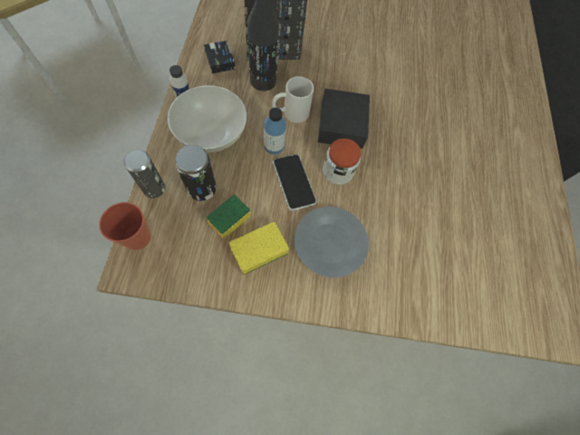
Is the gap between the camera and the jar located at 342,161 smaller than 2000 mm? Answer yes or no.
Answer:
Yes.
Is the bowl located at 207,118 nearer the camera than the sponge located at 258,247, or is it the reverse? Use a full sentence.
Answer:
Comparing how far the bowl located at 207,118 and the sponge located at 258,247 are from the camera, the nearer is the sponge.
camera to the mug located at 294,104 distance pls
Use a full sentence.
Answer:
From the viewpoint of this photo, the mug located at 294,104 is 894 mm away.
I'd like the distance from the camera to the surface at 211,178. Use a full sentence.
Answer:
The surface at 211,178 has a depth from the camera of 793 mm.
